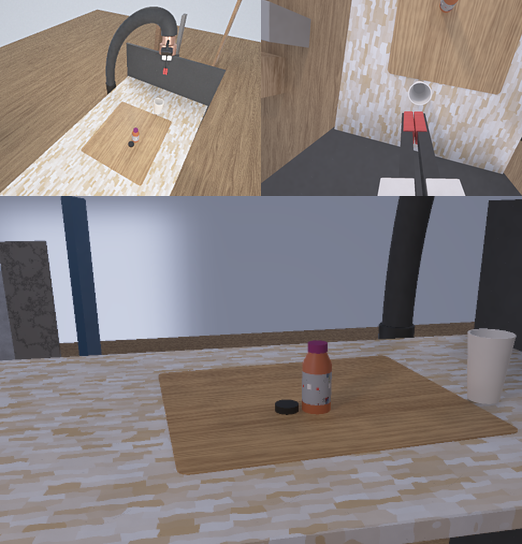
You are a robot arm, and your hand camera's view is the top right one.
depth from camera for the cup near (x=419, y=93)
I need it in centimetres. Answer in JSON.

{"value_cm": 52.0}

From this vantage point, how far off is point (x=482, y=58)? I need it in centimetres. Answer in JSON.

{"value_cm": 45.7}

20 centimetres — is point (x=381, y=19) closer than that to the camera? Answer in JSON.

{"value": false}

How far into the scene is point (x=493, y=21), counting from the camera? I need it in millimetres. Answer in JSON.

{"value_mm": 427}

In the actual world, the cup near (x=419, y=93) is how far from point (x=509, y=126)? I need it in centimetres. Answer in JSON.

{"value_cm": 36.5}

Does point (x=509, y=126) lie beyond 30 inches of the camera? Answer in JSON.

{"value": false}

